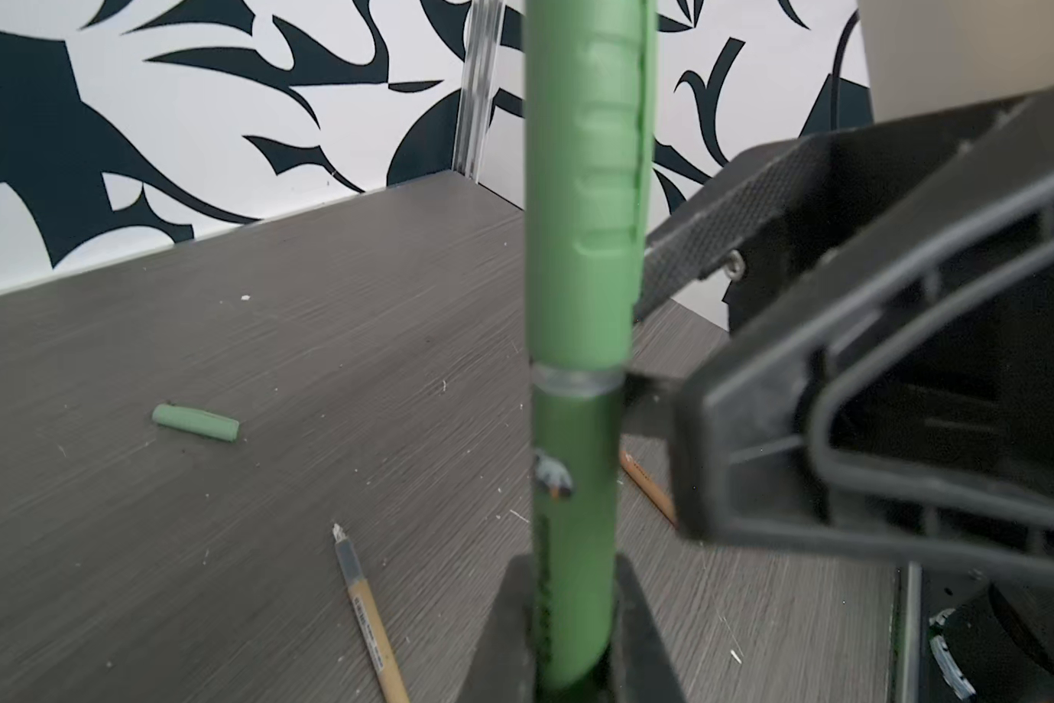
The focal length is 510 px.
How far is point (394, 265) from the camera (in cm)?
59.8
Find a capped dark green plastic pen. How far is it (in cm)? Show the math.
Pixel: (578, 256)
Edges: (525, 315), (632, 315)
Size in the image = 632 - 525 = 107 px
Physical size: about 1.2 cm
Distance from the camera = focal length * physical size / size in the image = 510 * 1.2 / 107 = 5.7 cm
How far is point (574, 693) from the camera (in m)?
0.066
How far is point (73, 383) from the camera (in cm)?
38.2
